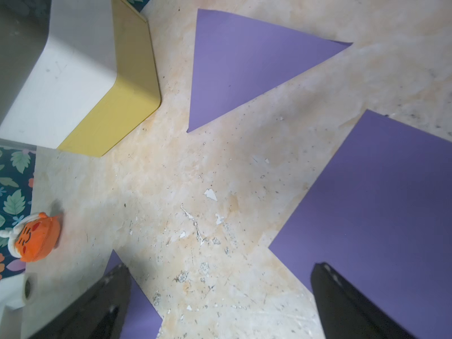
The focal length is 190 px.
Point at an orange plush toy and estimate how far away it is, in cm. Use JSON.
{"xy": [33, 236], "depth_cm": 40.2}
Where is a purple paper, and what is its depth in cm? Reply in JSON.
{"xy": [386, 215], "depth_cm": 14.3}
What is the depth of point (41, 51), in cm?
19.6
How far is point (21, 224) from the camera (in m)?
0.414
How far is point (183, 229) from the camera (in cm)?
24.7
